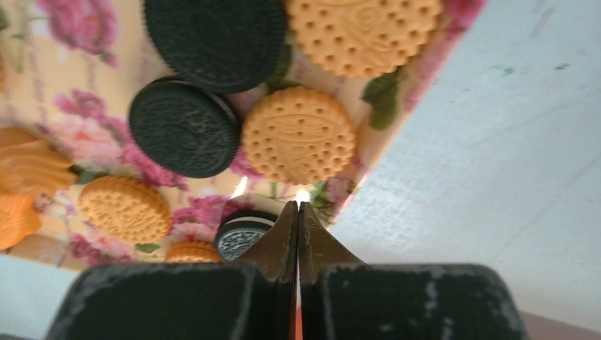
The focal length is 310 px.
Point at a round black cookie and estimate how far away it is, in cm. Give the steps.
Pixel: (217, 38)
Edges: (155, 46), (282, 46)
Size in pixels = 282 - 155 = 127 px
Real size ≈ 4.4 cm
Distance = focal length * real size / size in pixels = 310 * 4.4 / 127 = 10.7 cm
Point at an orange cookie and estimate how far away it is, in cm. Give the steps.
Pixel: (299, 137)
Edges: (250, 161), (347, 112)
Size in pixels = sqrt((347 - 250)^2 + (161 - 112)^2) = 109 px
Real size ≈ 4.6 cm
Distance = focal length * real size / size in pixels = 310 * 4.6 / 109 = 13.1 cm
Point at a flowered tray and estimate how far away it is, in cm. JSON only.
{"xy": [82, 60], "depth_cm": 12.5}
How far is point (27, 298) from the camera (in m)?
0.283
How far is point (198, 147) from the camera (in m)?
0.131
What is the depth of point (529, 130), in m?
0.133
